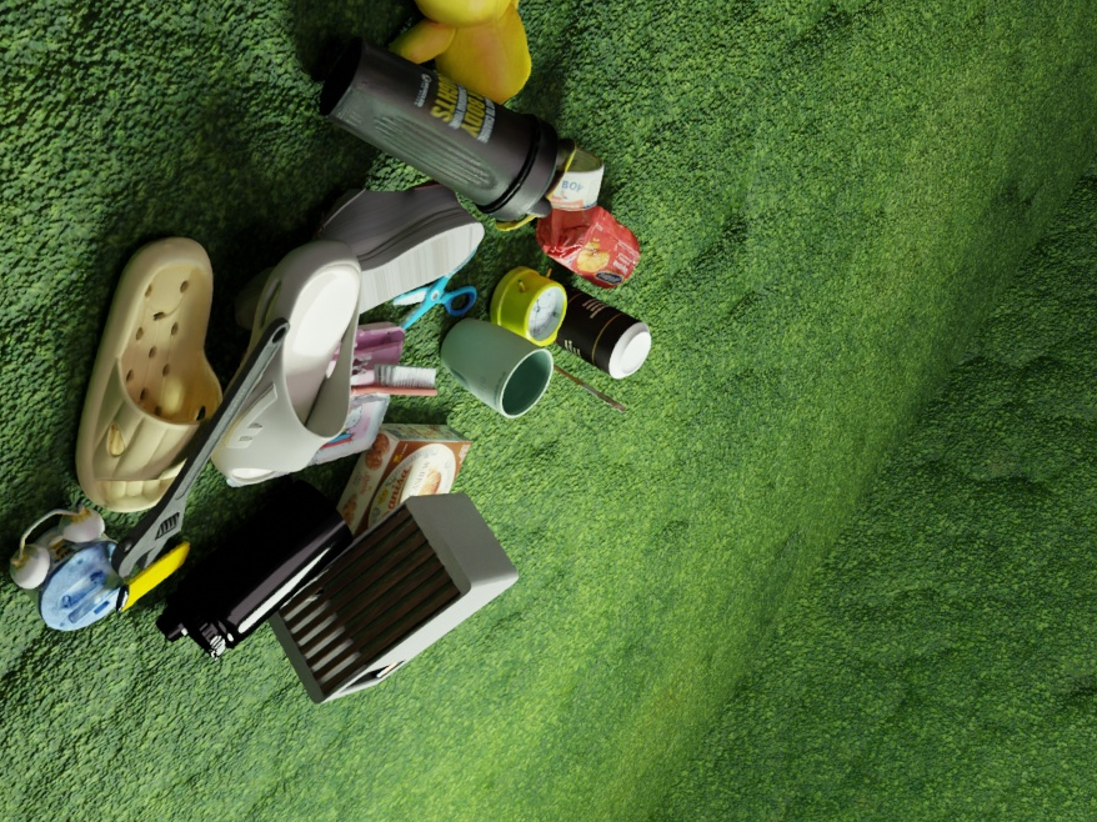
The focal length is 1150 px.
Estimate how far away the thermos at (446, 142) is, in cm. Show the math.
Edge pixels: (326, 79), (554, 181)
Physical size across the line of sight ≈ 21.3 cm
Apparent size = √((554 - 326)² + (181 - 79)²) = 250 px
Distance from the camera = focal length · physical size / apparent size = 1150 · 21.3 / 250 = 98.0 cm
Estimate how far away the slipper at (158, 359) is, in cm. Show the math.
Edge pixels: (193, 239), (121, 513)
Physical size across the line of sight ≈ 23.4 cm
Apparent size = √((193 - 121)² + (513 - 239)²) = 283 px
Distance from the camera = focal length · physical size / apparent size = 1150 · 23.4 / 283 = 95.1 cm
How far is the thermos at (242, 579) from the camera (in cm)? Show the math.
Edge pixels: (169, 641), (322, 493)
Physical size across the line of sight ≈ 21.1 cm
Apparent size = √((322 - 169)² + (641 - 493)²) = 213 px
Distance from the camera = focal length · physical size / apparent size = 1150 · 21.1 / 213 = 113.9 cm
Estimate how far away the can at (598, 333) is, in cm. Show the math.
Edge pixels: (565, 316), (645, 359)
Physical size across the line of sight ≈ 10.7 cm
Apparent size = √((645 - 565)² + (359 - 316)²) = 91 px
Distance from the camera = focal length · physical size / apparent size = 1150 · 10.7 / 91 = 135.2 cm
